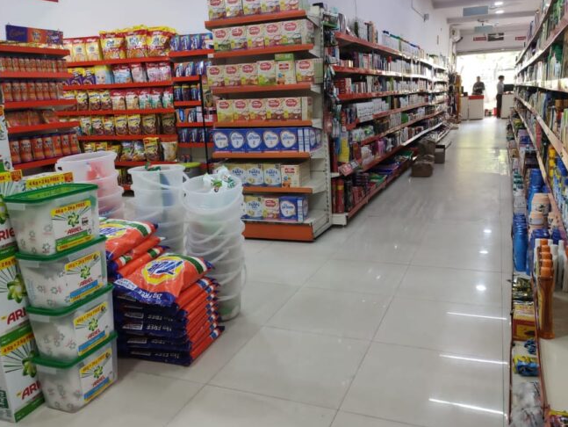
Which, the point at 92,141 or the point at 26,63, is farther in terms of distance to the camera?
the point at 92,141

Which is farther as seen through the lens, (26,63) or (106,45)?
(106,45)

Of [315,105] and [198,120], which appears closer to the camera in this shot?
[315,105]

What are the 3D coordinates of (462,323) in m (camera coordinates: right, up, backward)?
(1.12, -0.69, -3.06)

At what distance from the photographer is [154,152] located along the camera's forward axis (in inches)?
283

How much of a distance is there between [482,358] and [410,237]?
2359 millimetres

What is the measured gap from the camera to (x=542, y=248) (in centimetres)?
230

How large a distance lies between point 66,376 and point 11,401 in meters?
0.26

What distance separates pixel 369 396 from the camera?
2.38 meters

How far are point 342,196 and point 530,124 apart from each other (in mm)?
2685

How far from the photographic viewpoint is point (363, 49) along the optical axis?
22.9 ft

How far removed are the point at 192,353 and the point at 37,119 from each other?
180 inches

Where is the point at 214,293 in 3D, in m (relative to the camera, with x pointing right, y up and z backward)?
(-0.43, -0.49, -3.01)

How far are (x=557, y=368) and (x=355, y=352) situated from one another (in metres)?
1.21

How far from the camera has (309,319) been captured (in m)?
3.23

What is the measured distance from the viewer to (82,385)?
93.8 inches

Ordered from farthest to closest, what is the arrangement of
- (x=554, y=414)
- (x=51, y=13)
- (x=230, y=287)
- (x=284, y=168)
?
1. (x=51, y=13)
2. (x=284, y=168)
3. (x=230, y=287)
4. (x=554, y=414)

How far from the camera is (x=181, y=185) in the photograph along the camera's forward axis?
3275mm

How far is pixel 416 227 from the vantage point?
5.33m

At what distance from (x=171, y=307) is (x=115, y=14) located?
6.85 metres

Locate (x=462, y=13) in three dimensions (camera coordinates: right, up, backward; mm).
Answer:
(6367, 7133, -17467)

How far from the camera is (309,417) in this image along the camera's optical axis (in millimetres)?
2245

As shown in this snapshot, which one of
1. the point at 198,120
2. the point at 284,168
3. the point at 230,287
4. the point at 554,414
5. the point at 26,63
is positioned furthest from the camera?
the point at 198,120
